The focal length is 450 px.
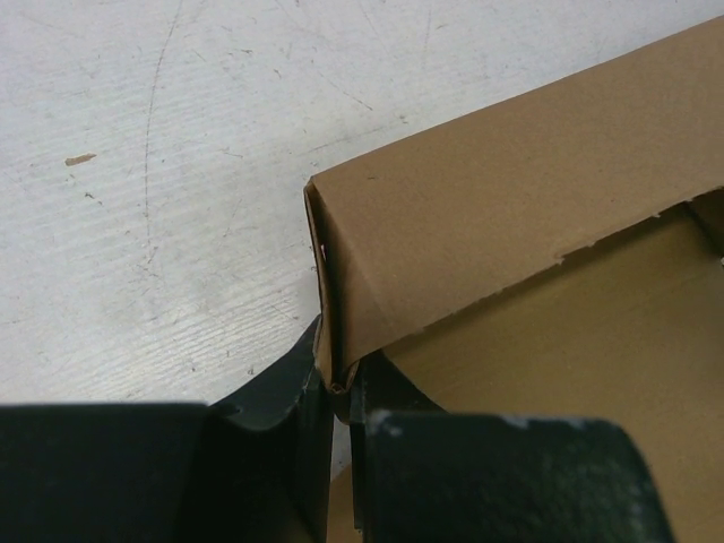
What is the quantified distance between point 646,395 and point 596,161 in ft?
0.42

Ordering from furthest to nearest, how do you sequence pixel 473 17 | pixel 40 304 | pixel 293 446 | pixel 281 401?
pixel 473 17 → pixel 40 304 → pixel 281 401 → pixel 293 446

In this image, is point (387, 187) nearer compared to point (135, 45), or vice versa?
point (387, 187)

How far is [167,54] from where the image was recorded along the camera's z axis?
205 mm

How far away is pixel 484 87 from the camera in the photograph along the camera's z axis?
0.742ft

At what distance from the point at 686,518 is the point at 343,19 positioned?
274mm

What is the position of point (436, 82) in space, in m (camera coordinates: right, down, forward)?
(0.038, -0.098, 0.223)

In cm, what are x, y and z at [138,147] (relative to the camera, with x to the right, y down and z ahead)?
(-9.7, -5.7, 19.4)

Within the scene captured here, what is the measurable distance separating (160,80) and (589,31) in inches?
8.95

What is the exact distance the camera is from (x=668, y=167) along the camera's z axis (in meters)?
0.11

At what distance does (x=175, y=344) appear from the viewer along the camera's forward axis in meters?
0.18

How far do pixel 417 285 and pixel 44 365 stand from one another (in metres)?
0.16

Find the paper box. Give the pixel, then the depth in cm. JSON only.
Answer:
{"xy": [509, 192], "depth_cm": 11.1}

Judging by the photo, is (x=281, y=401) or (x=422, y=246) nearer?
(x=281, y=401)

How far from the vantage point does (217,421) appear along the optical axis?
0.119 feet

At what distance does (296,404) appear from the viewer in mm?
77

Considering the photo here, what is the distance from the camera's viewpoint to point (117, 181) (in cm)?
19.0

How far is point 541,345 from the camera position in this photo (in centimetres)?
19.1
